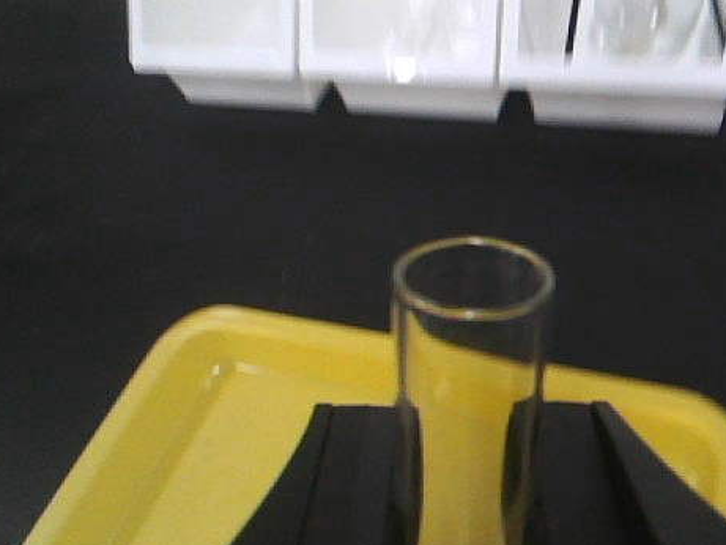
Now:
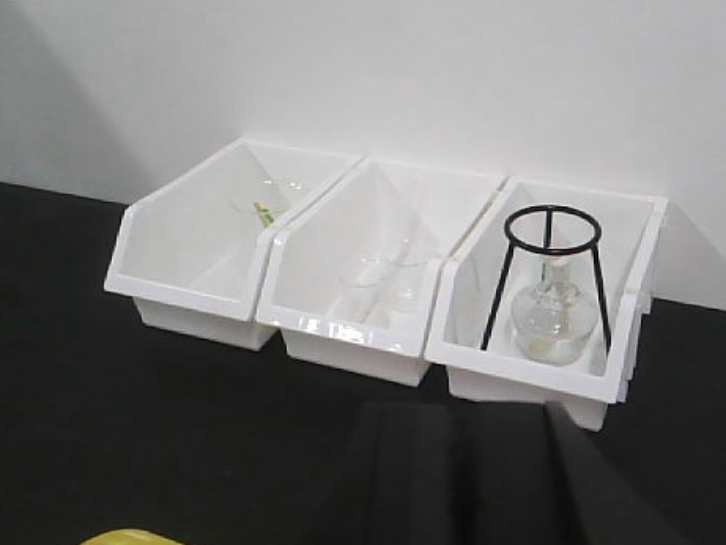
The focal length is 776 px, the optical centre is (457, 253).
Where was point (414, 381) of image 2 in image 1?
[493, 118]
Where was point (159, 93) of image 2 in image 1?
out of view
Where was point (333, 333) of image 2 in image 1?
[390, 76]
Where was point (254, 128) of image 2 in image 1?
out of view
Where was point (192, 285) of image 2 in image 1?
[229, 50]
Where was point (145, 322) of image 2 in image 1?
[189, 101]
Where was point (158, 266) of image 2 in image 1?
[184, 33]
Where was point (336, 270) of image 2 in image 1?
[381, 3]
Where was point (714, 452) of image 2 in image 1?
out of view
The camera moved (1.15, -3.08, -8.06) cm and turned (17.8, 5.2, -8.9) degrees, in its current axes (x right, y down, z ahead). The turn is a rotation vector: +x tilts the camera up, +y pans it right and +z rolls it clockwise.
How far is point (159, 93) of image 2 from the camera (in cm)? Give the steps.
Same point in image 1: out of view, so can't triangulate
Depth by eye ≈ 89.8 cm
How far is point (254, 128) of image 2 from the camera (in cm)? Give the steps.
Same point in image 1: out of view, so can't triangulate
Depth by eye ≈ 87.6 cm
